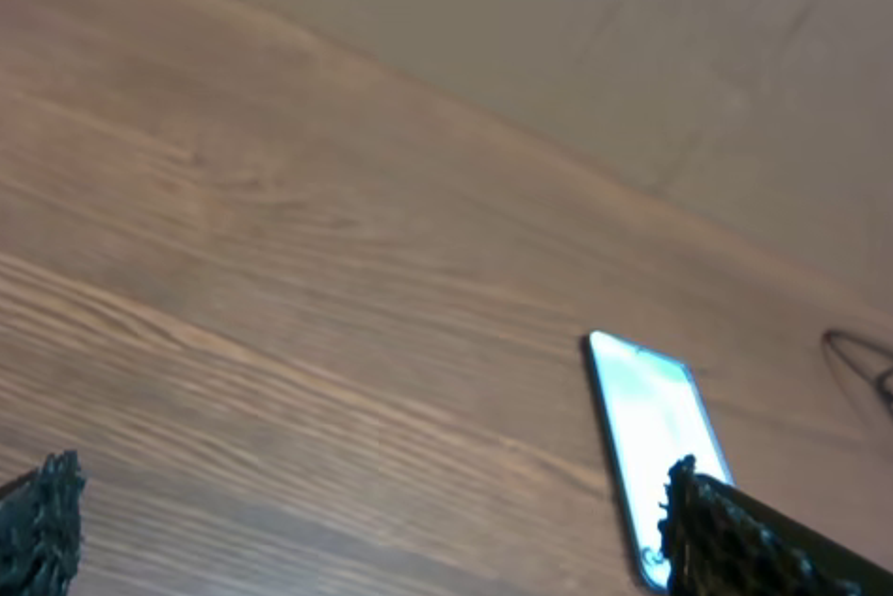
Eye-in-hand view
For the fingers to line up with the phone, the hand should shift 15.4 centimetres right.
Only counting the approach direction, the phone is forward of the fingertip plane by 19.9 centimetres.
